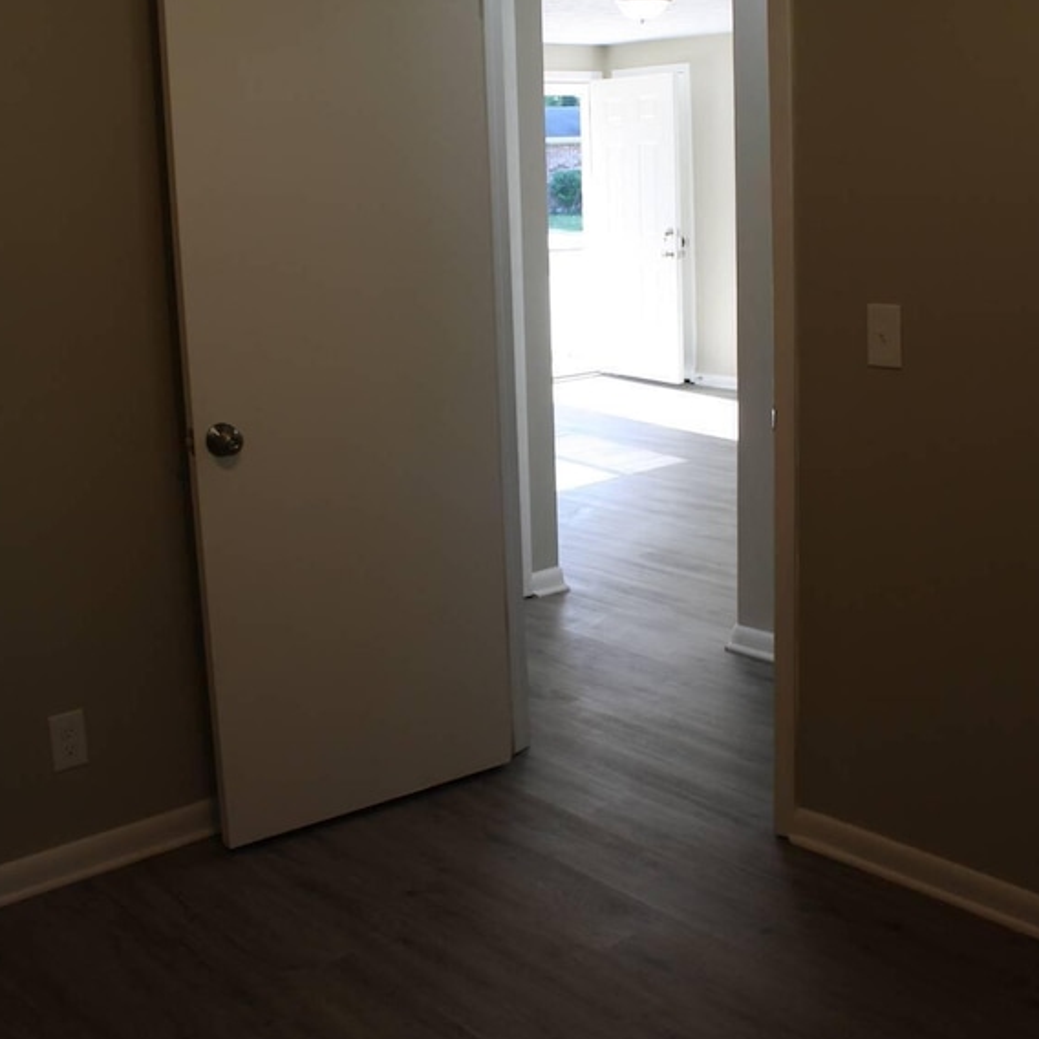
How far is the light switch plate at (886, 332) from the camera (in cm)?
284.6
